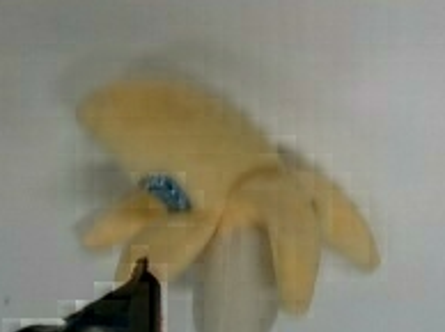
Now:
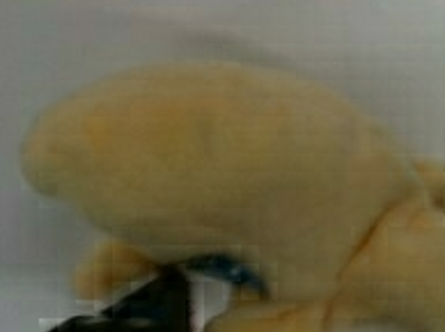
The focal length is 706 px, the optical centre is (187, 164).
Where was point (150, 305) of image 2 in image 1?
on the gripper
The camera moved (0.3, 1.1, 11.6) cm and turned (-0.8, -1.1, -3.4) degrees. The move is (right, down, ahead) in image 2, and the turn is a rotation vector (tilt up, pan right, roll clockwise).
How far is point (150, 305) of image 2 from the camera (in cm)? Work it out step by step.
Same point in image 1: it moves with the camera, so can't triangulate
Depth by eye ≈ 13.8 cm
